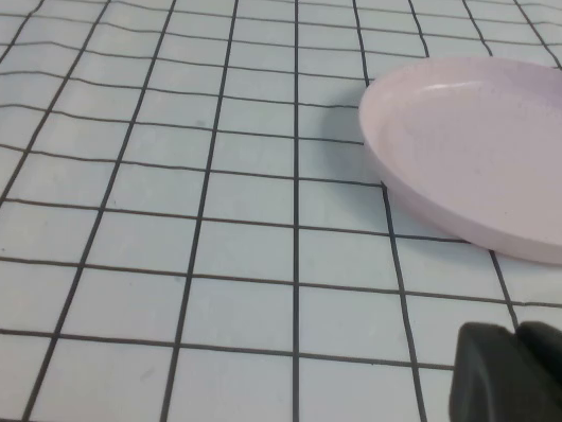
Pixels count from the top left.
Point (524, 46) sits 0.504m from the camera.
The distance from the camera to point (241, 32) is 0.487m.
From point (75, 414) to point (551, 194) it is 0.270m.
Point (524, 46) lies at a distance from point (117, 382) of about 0.408m.
From the lens, point (345, 146) is about 0.380m away.
